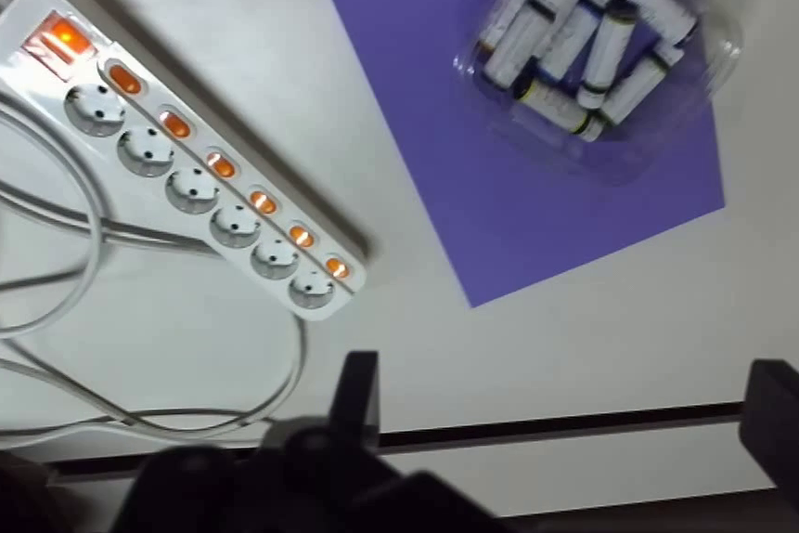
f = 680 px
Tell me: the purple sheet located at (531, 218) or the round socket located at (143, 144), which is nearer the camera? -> The round socket
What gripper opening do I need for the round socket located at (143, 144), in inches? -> Around 1.6 in
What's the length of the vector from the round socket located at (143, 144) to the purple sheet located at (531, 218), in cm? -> Around 32.8 cm
